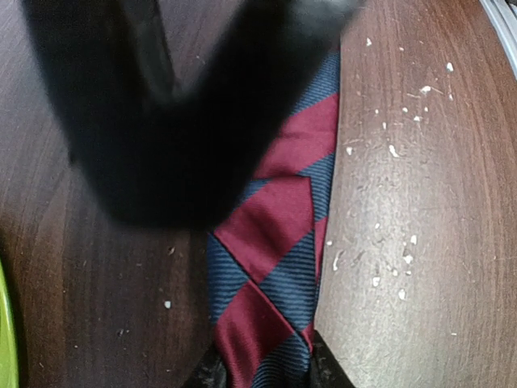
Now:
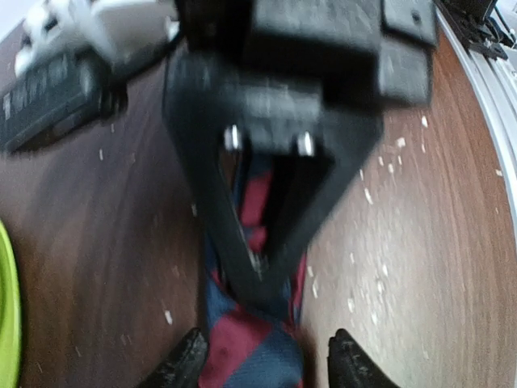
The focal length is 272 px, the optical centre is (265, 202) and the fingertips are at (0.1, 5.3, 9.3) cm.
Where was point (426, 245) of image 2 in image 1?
[458, 208]
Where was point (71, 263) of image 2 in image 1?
[57, 251]
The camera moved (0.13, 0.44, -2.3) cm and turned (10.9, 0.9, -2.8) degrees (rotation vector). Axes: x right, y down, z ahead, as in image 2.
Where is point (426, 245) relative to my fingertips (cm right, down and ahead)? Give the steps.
Same point in image 1: (458, 208)
Lens distortion: too large to triangulate
Depth by eye ≈ 12.6 cm
Right of the camera ≈ 8.6 cm
Down from the camera ≈ 2.3 cm
Offset = (right, down, depth) - fingertips = (8.6, 2.3, 12.6) - (0.1, 5.3, 9.3) = (8.5, -3.0, 3.3) cm
Is that point where the fingertips would close? no
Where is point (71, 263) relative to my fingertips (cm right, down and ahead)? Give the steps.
Same point in image 1: (57, 251)
Lens distortion: too large to triangulate
Depth by eye ≈ 12.1 cm
Right of the camera ≈ -10.7 cm
Down from the camera ≈ 3.4 cm
Offset = (right, down, depth) - fingertips = (-10.7, 3.4, 12.1) - (0.1, 5.3, 9.3) = (-10.8, -1.9, 2.8) cm
Is that point where the fingertips would close? no
